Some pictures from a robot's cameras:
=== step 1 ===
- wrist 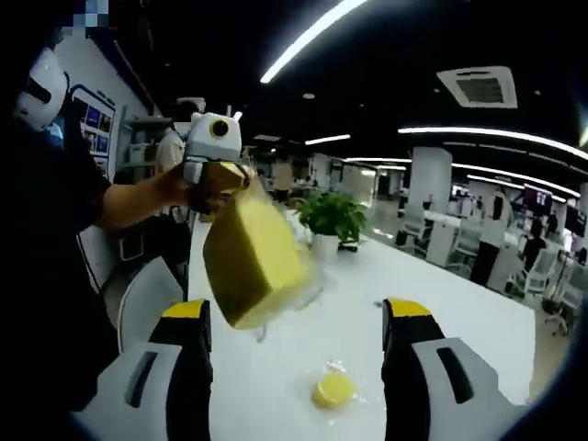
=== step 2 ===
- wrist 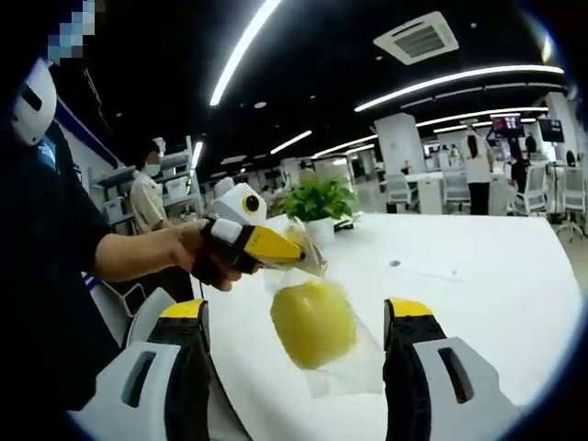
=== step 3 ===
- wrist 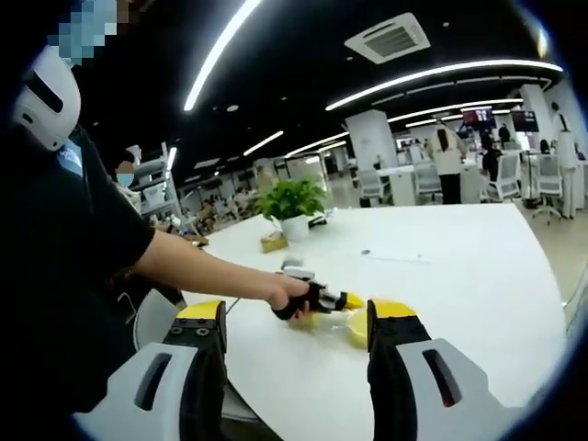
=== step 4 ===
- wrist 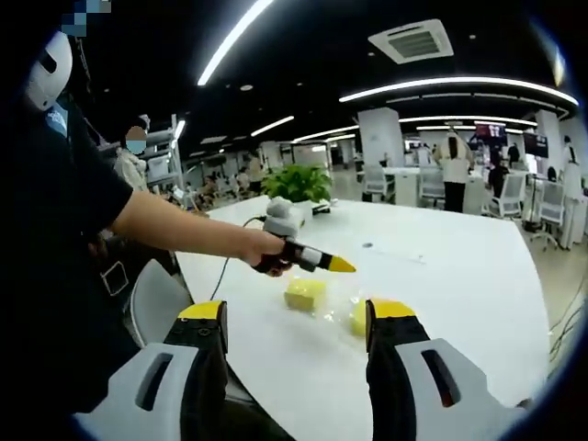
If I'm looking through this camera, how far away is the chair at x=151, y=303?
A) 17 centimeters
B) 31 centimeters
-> B) 31 centimeters
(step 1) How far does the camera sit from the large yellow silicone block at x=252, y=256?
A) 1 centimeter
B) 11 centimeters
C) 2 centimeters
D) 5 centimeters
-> B) 11 centimeters
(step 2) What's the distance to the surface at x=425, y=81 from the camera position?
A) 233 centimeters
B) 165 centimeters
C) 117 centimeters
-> A) 233 centimeters
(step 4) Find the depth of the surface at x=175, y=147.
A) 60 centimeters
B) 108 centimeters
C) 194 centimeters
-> C) 194 centimeters
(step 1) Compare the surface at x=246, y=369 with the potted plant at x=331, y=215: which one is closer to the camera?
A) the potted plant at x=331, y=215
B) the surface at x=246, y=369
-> B) the surface at x=246, y=369
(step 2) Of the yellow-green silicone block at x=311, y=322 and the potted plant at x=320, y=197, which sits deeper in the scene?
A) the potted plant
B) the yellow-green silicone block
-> A) the potted plant
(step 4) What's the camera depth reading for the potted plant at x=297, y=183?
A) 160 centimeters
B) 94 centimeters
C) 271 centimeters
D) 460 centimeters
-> B) 94 centimeters
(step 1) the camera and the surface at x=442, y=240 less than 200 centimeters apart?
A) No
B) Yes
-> A) No
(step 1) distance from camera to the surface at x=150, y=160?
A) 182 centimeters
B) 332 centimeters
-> A) 182 centimeters
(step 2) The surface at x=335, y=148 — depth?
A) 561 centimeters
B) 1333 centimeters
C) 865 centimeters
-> A) 561 centimeters
